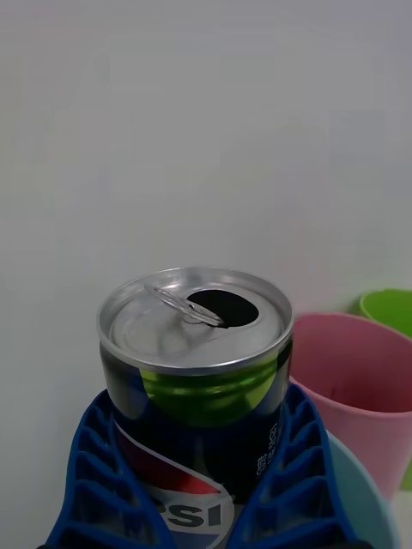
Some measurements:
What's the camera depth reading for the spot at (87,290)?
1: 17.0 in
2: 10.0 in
2
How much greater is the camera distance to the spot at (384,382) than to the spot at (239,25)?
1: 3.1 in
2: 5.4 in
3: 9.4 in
2
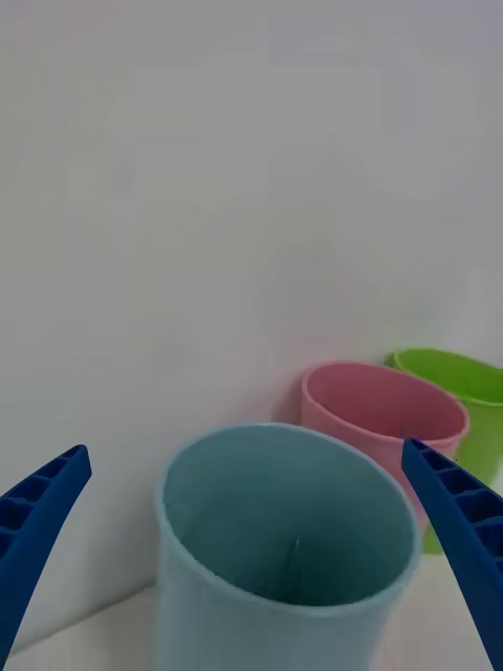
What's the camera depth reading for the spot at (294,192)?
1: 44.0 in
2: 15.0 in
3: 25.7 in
2
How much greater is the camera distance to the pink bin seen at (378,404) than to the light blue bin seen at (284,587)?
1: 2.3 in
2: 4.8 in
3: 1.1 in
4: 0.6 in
2
